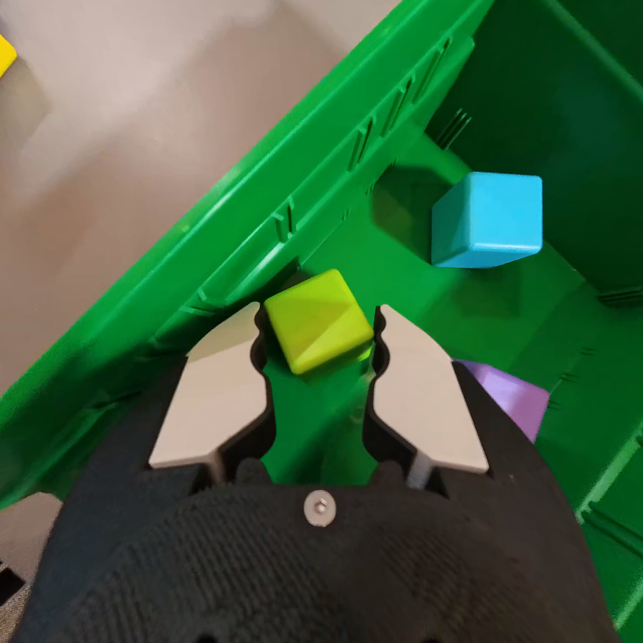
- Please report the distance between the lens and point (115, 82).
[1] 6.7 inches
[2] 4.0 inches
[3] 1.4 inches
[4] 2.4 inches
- 1
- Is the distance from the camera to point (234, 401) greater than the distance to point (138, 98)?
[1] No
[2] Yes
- 1
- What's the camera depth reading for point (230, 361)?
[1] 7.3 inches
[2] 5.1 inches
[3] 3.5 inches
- 3
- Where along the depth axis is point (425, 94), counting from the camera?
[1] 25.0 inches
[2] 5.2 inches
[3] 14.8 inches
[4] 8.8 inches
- 2
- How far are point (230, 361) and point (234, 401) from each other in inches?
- 0.7 inches
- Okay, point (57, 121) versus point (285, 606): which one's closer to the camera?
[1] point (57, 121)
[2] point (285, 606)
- 2
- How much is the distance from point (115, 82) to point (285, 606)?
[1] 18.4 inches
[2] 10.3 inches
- 2
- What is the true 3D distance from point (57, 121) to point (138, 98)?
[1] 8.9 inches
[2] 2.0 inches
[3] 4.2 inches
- 2
